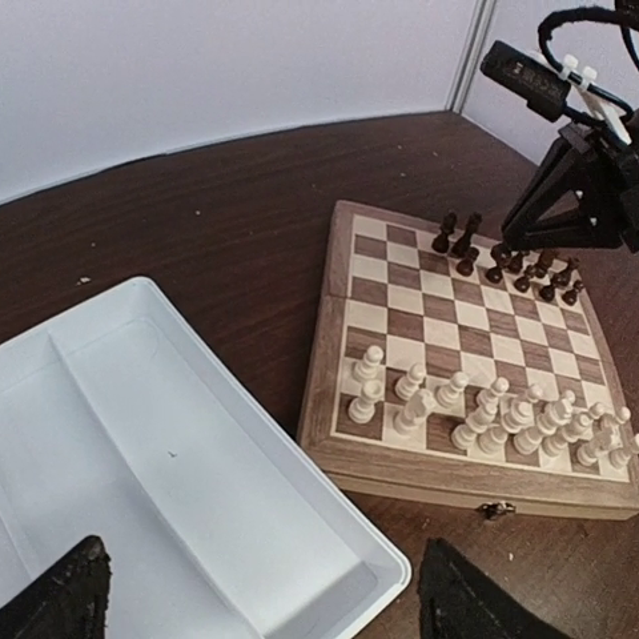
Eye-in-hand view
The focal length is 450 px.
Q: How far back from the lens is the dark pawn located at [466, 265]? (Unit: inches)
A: Around 14.9 inches.
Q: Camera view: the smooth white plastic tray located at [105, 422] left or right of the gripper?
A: Confirmed: left.
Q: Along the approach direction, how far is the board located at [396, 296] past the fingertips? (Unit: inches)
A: Still 10.8 inches.
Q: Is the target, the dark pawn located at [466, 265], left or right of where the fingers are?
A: My answer: right.
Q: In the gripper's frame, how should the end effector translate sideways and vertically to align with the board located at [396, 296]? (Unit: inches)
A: You'd move 4.2 inches right and 1.3 inches down.
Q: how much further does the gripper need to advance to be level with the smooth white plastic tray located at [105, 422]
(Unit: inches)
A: Around 6.7 inches forward.
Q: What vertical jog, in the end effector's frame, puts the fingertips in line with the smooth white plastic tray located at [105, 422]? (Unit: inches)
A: Go 3.4 inches down.
